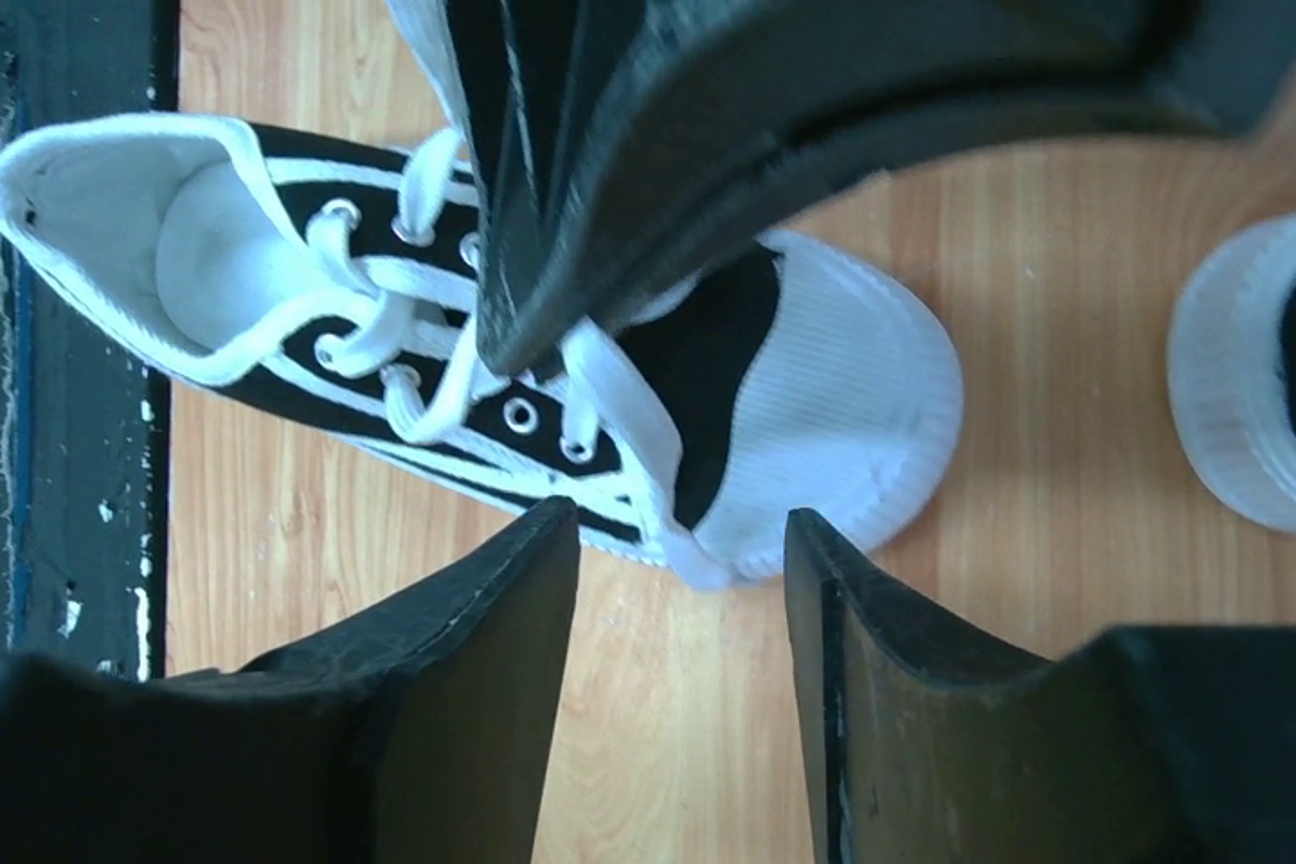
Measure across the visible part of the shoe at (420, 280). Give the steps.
Actual span ≈ 23.0 cm
Edge pixels: (38, 129), (935, 485)
Apparent span = √((935 − 38)² + (485 − 129)²) = 965 px
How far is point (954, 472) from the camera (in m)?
0.210
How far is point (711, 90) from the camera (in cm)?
6.9
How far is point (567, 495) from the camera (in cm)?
19.3
